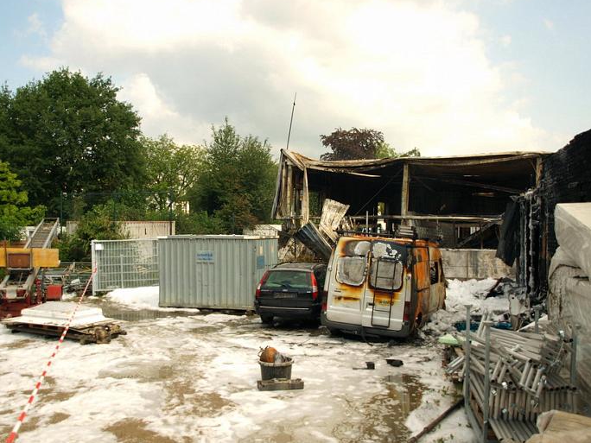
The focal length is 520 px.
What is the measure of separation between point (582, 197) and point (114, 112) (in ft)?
126

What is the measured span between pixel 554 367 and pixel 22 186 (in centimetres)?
3883

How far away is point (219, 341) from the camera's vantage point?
10.9 meters

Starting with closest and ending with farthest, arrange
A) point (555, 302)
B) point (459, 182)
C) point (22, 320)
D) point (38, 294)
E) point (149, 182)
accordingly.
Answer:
1. point (555, 302)
2. point (22, 320)
3. point (38, 294)
4. point (459, 182)
5. point (149, 182)

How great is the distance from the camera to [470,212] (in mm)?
26557

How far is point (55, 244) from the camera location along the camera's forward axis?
2641cm

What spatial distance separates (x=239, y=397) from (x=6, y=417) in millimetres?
2925

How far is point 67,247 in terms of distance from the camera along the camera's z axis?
26.0 metres

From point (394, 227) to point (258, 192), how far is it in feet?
71.3

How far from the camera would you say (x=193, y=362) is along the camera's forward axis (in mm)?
9137

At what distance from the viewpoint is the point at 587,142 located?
841cm

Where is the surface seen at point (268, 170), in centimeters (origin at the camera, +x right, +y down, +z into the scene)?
(-235, -440, 4519)

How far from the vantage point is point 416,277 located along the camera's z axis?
10.4 m

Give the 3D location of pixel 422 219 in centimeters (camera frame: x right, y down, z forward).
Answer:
(503, -6, 2066)

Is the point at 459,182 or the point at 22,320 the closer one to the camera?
the point at 22,320

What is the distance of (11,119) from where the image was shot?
3852cm

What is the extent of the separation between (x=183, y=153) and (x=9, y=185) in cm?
2839

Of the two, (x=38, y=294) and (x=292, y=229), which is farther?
(x=292, y=229)

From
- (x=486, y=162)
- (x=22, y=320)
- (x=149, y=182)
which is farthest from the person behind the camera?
(x=149, y=182)

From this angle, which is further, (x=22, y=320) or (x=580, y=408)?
(x=22, y=320)

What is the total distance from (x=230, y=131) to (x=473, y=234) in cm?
2816

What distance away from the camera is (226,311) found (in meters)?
15.2

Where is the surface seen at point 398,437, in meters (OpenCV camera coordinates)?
(1.16, 2.43, 5.77)
